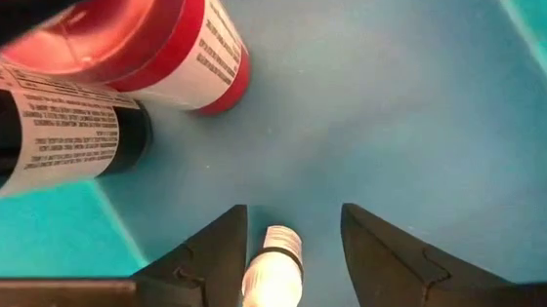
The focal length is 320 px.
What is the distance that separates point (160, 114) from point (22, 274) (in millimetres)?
94

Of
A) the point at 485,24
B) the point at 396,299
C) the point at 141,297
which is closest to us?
the point at 141,297

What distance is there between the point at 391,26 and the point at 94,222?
14.1 centimetres

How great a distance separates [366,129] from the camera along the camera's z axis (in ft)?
0.396

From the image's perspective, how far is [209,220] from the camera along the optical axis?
127 mm

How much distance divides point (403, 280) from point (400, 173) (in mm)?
62

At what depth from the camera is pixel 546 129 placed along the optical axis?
4.54 inches

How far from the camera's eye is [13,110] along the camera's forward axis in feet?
0.213

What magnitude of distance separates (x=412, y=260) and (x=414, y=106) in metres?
0.071

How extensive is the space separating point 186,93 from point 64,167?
0.039 meters

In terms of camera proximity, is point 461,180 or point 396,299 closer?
point 396,299

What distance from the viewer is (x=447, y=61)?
117 millimetres

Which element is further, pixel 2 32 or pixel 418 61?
pixel 418 61

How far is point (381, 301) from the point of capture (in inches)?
2.96

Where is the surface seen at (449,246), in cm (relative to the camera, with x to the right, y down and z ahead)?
(6.7, 3.5, 12.0)

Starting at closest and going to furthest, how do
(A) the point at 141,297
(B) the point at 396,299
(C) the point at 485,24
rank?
1. (A) the point at 141,297
2. (B) the point at 396,299
3. (C) the point at 485,24

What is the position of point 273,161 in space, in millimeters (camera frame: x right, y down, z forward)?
(0, 3, 124)

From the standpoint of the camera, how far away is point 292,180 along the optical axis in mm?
124

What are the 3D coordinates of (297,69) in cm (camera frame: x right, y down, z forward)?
(0.9, -3.2, 12.1)

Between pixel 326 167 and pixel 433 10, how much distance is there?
2.70 inches

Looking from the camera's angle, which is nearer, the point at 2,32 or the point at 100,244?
the point at 2,32

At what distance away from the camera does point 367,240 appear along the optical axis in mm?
81

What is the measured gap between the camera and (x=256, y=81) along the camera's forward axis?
0.123 m
